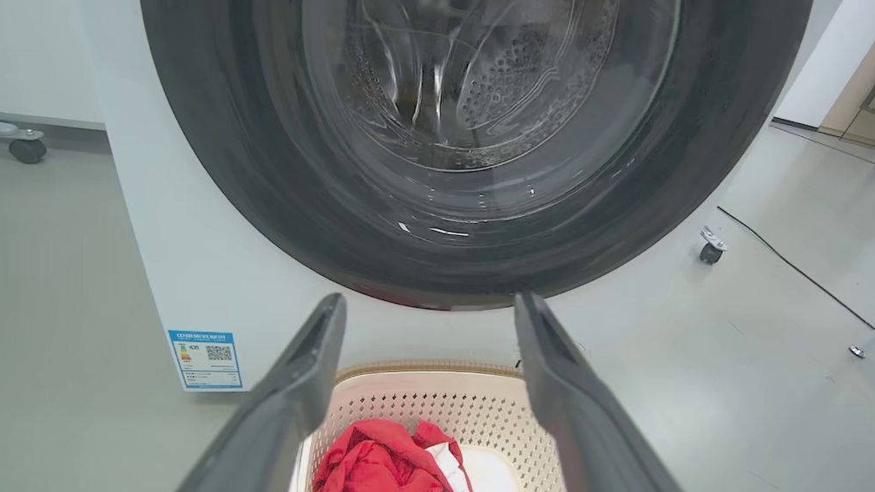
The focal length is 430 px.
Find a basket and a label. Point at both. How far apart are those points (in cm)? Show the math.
Basket: at (467, 396), depth ≈ 52.8 cm
Label: at (205, 353), depth ≈ 50.6 cm
Gap in the image plane ≈ 32.0 cm
Depth gap = 52.8 - 50.6 = 2.2 cm
Total distance = √(gap in the image plane² + depth gap²) = √(32.0² + 2.2²) = 32.1 cm
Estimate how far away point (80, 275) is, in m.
0.688
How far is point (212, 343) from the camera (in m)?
0.495
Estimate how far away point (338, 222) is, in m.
0.387
